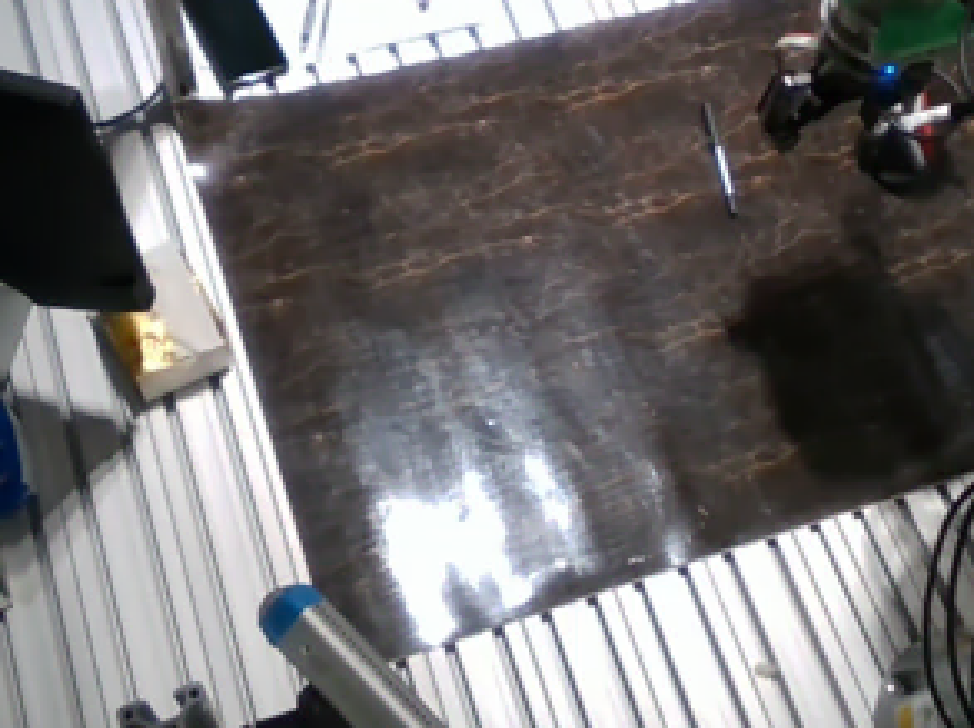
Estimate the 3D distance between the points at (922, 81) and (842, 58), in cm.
12.1
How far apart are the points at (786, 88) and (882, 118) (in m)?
0.135
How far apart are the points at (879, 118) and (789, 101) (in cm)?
13.0
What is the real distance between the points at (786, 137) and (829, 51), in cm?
11.5
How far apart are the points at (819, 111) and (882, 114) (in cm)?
9.0
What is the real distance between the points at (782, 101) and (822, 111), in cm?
4.3
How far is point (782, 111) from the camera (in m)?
1.249
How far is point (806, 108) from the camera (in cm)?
127.0
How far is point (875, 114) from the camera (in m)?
1.335
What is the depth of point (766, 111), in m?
1.277
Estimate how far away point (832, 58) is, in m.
1.208
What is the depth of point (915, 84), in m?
1.288
